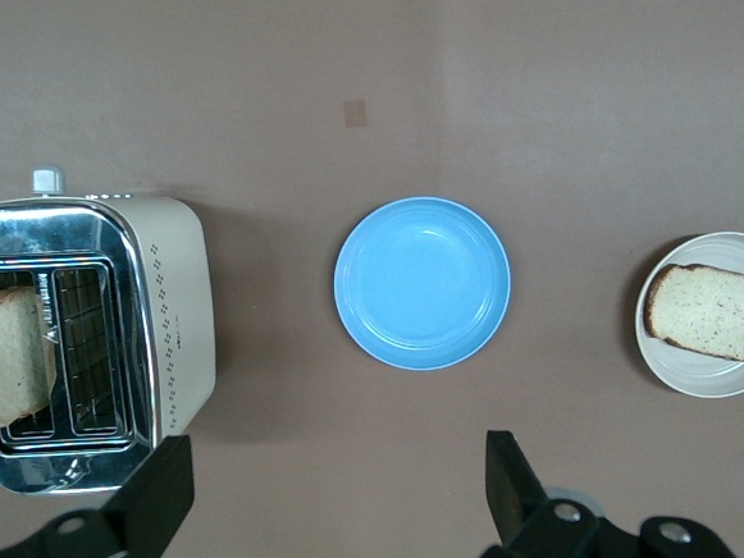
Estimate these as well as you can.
Starting from the centre of the picture, which direction leads toward the toaster, left or right?
left
Suppose the image were accidentally flipped left-to-right. On which side of centre would the toaster then be, left or right?
right
